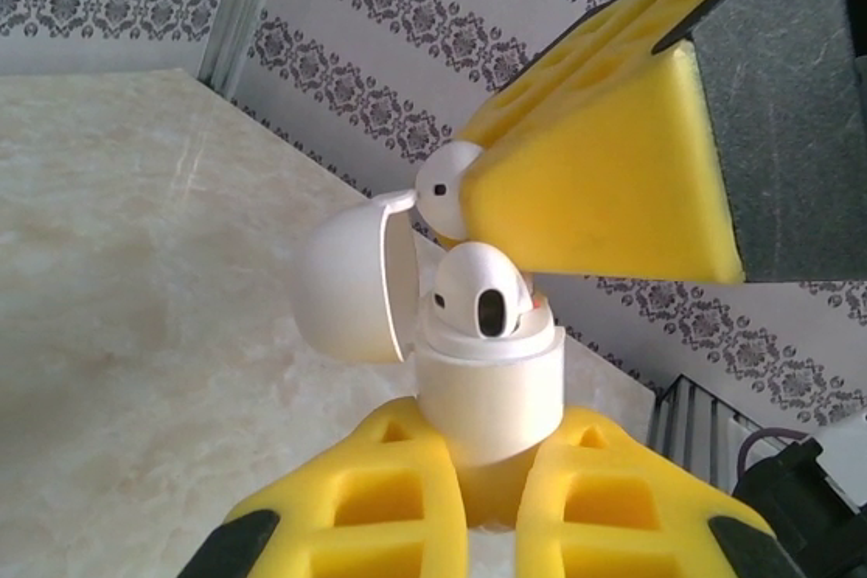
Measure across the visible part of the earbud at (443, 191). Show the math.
Actual span: about 1.5 cm
Opposite edges: (436, 230), (453, 141)
Span in the image = sqrt((453 - 436)^2 + (230 - 141)^2) = 91 px
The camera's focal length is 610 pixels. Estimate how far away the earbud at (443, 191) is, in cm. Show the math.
Distance = focal length * actual span / span in the image = 610 * 1.5 / 91 = 10.1 cm
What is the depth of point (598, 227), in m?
0.088
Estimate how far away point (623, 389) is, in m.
0.647
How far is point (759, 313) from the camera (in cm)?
68.6
